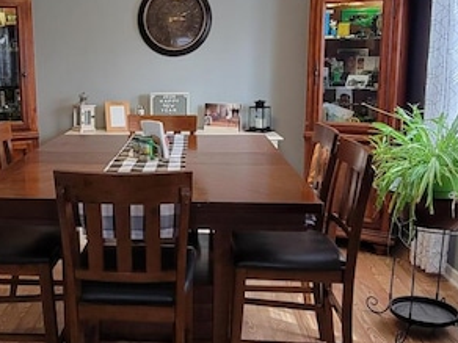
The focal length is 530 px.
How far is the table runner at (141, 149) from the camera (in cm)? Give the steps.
Edges: (106, 166), (185, 164)
True size ≈ 35.9 cm
Size in the image = √((185 - 106)² + (166 - 164)²) = 79 px
Depth = focal length × true size / size in the image = 530 × 35.9 / 79 = 240.8 cm
